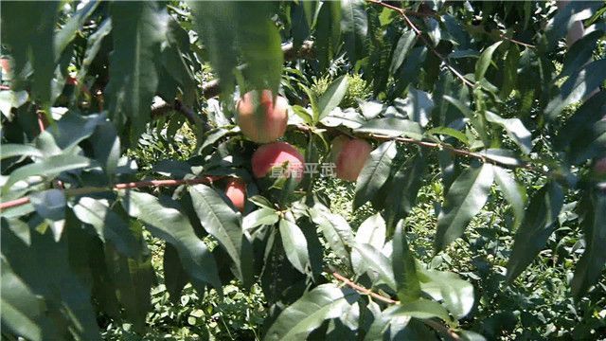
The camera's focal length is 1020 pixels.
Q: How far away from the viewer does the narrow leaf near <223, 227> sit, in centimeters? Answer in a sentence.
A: The narrow leaf near <223, 227> sits 120.6 centimeters from the camera.
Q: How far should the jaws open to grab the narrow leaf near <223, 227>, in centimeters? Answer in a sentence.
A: From the image, the width of the narrow leaf near <223, 227> is estimated at 3.8 centimeters.
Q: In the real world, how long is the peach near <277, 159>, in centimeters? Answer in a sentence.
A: Measured end to end, the peach near <277, 159> is approximately 6.8 centimeters.
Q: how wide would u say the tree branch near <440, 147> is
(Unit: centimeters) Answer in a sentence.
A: The span of the tree branch near <440, 147> from edge to edge is 0.7 centimeters.
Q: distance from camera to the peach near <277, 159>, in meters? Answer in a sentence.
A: The peach near <277, 159> appears at a camera distance of 1.315 meters.
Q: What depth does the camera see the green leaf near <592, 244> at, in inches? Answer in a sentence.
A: The green leaf near <592, 244> has a depth from the camera of 47.4 inches.
